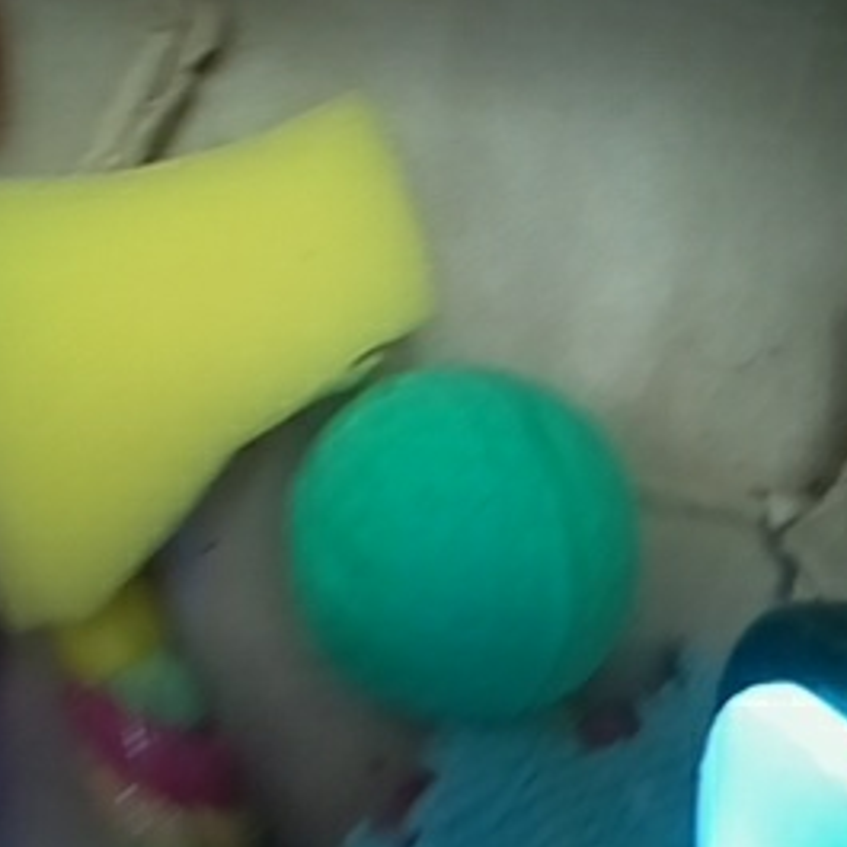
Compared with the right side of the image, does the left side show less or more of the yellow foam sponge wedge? More
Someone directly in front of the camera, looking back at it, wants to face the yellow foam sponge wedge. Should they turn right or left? Right
